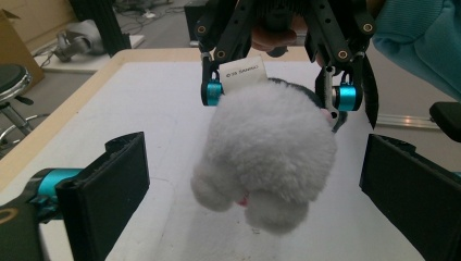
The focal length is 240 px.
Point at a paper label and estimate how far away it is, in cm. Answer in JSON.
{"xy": [243, 73], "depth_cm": 9.3}
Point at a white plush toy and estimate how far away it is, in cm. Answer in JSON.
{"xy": [263, 168], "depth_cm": 7.9}
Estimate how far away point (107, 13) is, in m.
1.17
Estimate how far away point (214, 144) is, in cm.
8.5
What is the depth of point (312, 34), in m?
0.15
